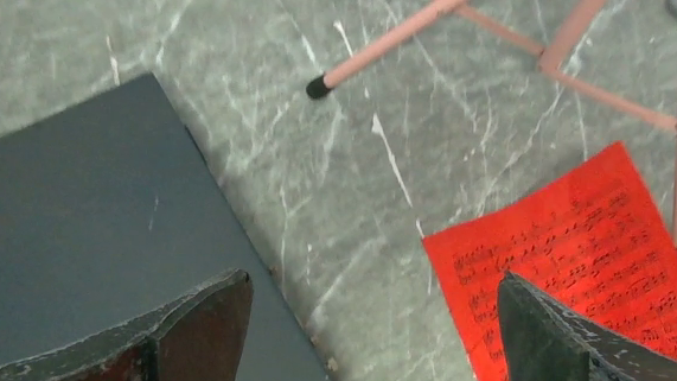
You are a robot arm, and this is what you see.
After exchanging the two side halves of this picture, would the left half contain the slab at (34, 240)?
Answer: no
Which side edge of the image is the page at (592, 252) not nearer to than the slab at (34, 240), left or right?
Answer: left
